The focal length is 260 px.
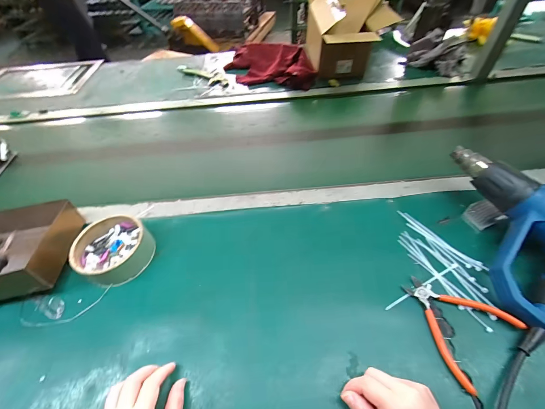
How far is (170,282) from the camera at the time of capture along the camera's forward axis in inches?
17.67

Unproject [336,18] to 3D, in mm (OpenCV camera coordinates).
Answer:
(195, -569, 786)

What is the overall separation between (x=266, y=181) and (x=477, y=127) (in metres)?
0.611

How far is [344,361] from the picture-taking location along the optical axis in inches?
14.08

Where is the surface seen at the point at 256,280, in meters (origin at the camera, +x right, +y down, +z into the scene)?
(-0.027, 0.129, 0.437)

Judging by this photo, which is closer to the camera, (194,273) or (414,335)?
(414,335)

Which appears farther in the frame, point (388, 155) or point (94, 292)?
point (388, 155)

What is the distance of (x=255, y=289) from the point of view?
42.9cm

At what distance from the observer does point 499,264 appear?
1.264ft

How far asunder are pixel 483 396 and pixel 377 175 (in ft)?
1.636

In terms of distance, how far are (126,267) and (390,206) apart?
0.515 m

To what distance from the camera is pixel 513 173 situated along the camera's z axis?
0.416 metres

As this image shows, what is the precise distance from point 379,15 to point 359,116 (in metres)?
0.386

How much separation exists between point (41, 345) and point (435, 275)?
0.634 metres

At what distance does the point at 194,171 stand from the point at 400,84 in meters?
0.733

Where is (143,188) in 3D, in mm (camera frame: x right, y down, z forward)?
(-406, -49, 809)

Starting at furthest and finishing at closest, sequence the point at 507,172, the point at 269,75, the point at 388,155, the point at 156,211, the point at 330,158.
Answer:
the point at 269,75, the point at 330,158, the point at 388,155, the point at 156,211, the point at 507,172

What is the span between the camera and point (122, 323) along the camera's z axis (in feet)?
1.332

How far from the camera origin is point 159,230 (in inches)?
19.97

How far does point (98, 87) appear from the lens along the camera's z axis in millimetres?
952

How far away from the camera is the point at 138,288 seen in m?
0.444

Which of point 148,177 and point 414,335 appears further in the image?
point 148,177

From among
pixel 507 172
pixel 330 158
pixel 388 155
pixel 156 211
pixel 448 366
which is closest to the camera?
pixel 448 366
